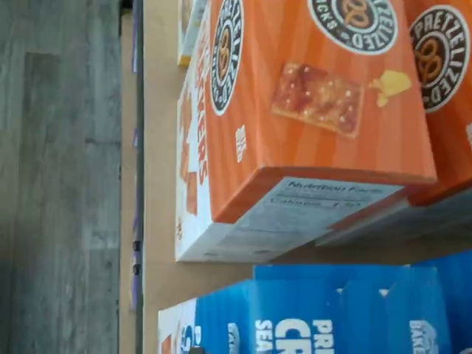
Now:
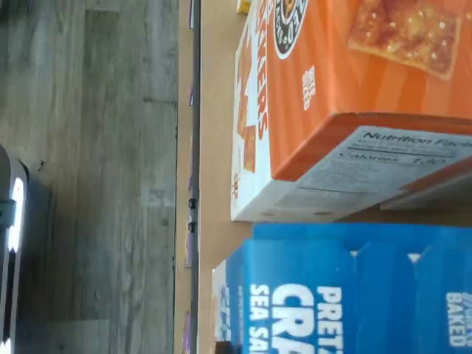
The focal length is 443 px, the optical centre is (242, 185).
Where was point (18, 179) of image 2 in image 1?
out of view
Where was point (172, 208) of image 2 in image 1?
[115, 250]
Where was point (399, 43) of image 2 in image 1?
[313, 109]
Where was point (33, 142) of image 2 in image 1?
out of view
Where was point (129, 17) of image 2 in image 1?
[71, 60]
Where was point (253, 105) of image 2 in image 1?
[194, 153]
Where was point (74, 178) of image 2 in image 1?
[10, 222]
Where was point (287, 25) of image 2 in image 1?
[221, 87]
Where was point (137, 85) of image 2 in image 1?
[79, 127]
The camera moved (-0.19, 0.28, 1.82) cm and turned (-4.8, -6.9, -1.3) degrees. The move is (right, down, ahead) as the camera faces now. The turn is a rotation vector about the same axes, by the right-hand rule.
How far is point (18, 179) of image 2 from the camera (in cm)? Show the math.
Match in image 1: out of view, so can't triangulate
Estimated depth ≈ 71.7 cm
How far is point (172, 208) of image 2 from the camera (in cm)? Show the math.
Match in image 1: (115, 250)
Lens distortion: small
With the camera's turn undone = (115, 250) rotated by (4.8, 6.9, 1.3) degrees = (171, 209)
Shift in x = 171 - 172 = -1 px, too small to triangulate
Estimated depth ≈ 105.3 cm
